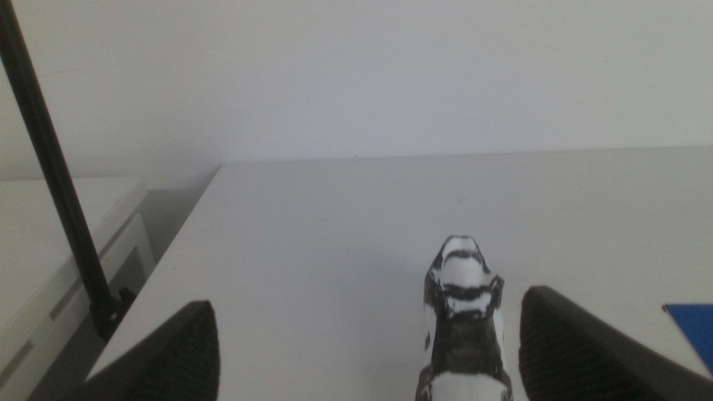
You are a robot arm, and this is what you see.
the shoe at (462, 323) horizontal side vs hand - Right.
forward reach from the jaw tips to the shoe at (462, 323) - 14.5 cm.
